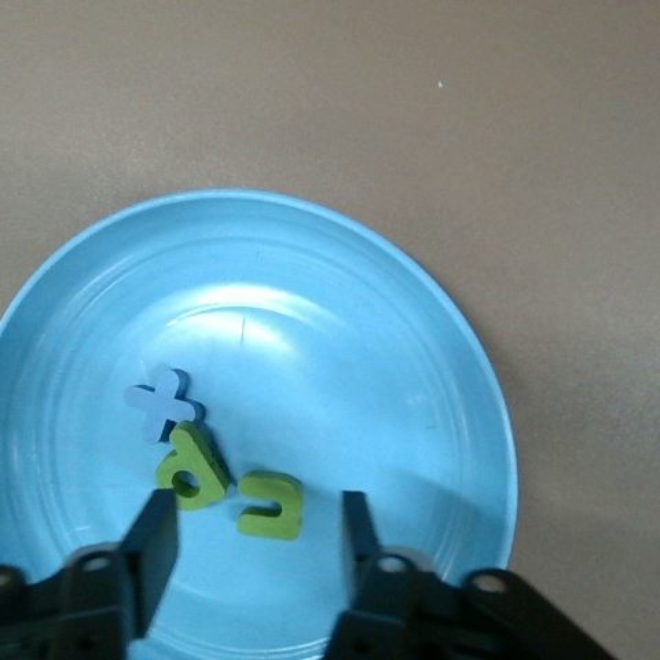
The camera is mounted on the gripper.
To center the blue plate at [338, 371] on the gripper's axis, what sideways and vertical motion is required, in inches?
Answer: Move the gripper 1.1 in right and 1.8 in up.
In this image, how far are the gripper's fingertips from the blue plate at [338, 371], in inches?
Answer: 2.6 in from the fingertips.
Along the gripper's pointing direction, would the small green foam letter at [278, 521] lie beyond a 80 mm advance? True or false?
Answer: false
